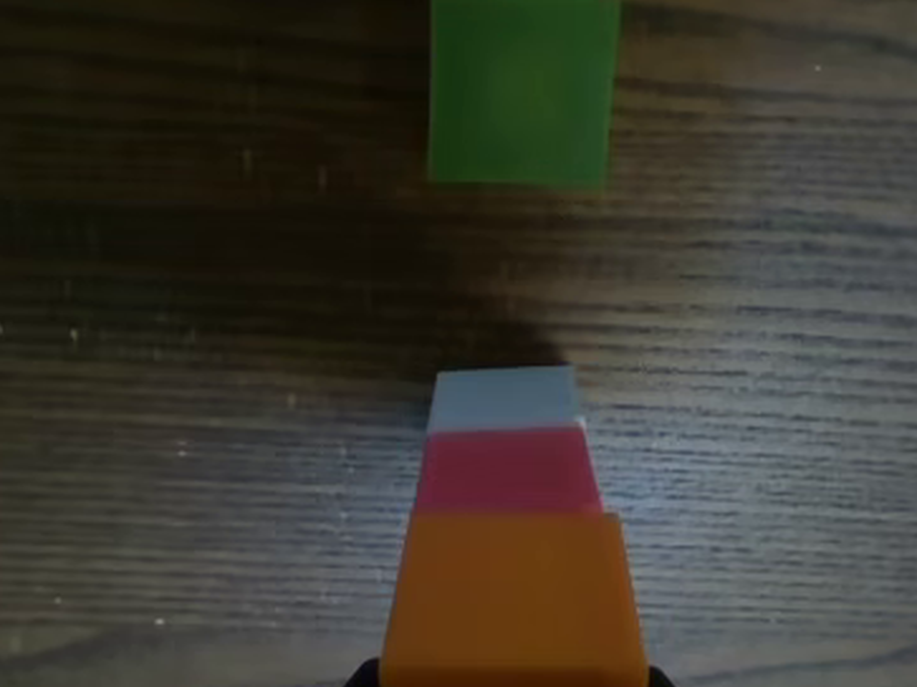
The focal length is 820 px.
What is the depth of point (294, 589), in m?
0.17
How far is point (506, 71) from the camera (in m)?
0.11
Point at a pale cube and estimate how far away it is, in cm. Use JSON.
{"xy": [503, 400], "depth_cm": 13.8}
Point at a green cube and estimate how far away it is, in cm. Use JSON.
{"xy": [519, 84], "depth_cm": 11.3}
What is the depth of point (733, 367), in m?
0.16
